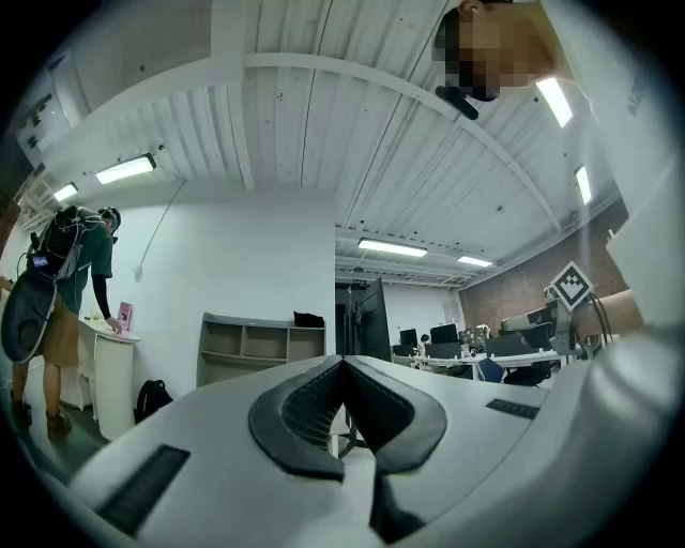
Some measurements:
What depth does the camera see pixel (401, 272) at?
Approximately 395 centimetres.
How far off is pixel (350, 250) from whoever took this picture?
Approximately 305 centimetres.
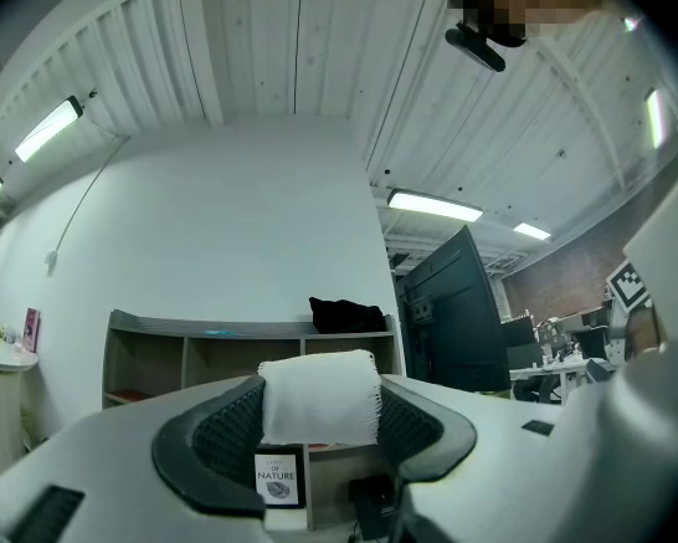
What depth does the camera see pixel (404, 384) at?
Approximately 10 centimetres.
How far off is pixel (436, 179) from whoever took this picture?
Approximately 188 centimetres.
